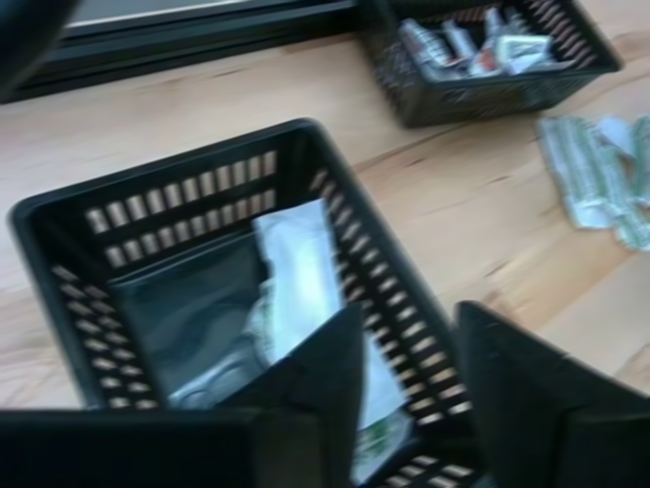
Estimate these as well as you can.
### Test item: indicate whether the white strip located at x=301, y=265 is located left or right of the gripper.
left

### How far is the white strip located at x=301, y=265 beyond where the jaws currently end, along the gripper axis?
Something like 7.9 cm.

